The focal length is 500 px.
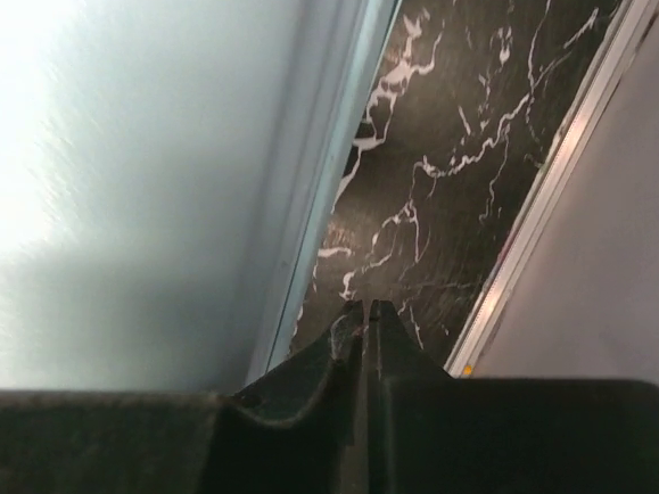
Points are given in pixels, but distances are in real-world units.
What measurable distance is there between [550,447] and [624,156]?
1.088 ft

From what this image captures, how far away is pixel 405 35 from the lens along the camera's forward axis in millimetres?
286

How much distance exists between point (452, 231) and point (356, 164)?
0.253 ft

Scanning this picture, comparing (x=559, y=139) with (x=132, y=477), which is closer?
(x=132, y=477)

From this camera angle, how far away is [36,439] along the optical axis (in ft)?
0.110

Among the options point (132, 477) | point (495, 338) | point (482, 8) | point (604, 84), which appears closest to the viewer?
point (132, 477)

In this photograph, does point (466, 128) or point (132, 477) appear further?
point (466, 128)

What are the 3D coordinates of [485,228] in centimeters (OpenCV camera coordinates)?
(10.4, -1.3, 32.0)

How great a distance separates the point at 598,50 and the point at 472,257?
151 mm

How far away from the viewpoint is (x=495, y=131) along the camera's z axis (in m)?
0.301

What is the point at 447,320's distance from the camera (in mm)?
341

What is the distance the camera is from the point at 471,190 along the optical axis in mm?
312

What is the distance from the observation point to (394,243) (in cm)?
32.4

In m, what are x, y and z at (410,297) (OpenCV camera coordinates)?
(0.056, 0.035, 0.336)

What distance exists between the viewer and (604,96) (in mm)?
306

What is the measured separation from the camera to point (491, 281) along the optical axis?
33.1cm

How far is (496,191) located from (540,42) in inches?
3.67

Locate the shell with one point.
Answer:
(112, 145)
